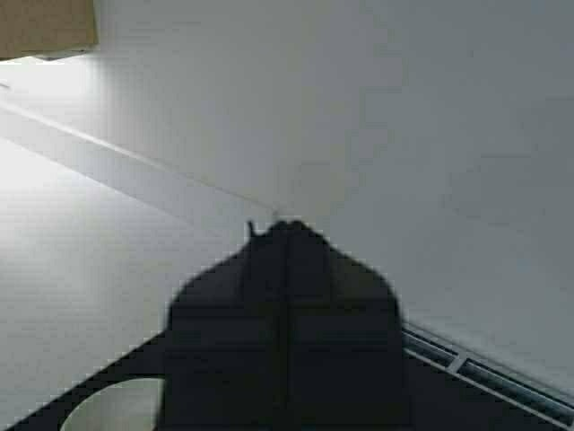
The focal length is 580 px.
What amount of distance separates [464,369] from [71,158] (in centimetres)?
100.7

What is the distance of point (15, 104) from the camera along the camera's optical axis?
56.30 inches

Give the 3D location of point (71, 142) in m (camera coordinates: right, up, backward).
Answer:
(-0.552, 0.136, -1.314)

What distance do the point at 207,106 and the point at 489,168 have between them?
1.637 feet

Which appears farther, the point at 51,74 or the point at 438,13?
the point at 51,74

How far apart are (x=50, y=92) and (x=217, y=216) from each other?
0.561 meters

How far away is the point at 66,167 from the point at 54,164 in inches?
1.62

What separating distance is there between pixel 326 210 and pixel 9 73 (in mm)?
976

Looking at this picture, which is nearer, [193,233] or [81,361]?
[81,361]

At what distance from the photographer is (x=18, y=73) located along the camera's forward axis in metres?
1.373

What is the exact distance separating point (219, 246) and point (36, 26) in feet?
1.679

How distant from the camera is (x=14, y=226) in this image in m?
1.093

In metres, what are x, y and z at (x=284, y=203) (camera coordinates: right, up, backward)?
(-0.045, -0.003, -0.938)

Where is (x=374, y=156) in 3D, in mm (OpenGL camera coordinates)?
(86, 62, -797)

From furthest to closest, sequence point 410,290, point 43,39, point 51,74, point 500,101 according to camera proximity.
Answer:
point 51,74
point 43,39
point 410,290
point 500,101

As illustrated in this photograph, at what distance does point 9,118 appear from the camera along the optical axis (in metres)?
1.478

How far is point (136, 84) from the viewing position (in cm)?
109.0

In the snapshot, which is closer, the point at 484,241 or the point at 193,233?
the point at 484,241

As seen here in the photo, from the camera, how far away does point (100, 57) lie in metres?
1.135

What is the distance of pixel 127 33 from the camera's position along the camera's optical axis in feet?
3.472

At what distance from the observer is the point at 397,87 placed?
29.12 inches

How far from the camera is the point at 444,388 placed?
28.93 inches

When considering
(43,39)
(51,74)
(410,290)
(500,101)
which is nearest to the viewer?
(500,101)
